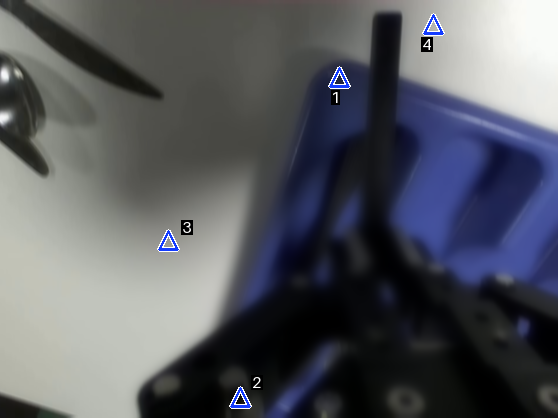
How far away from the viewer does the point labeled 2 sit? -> About 8.5 centimeters.
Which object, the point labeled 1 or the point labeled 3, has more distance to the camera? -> The point labeled 3.
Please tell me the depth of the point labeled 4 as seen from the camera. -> About 22.6 centimeters.
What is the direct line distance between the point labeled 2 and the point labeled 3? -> About 25.7 centimeters.
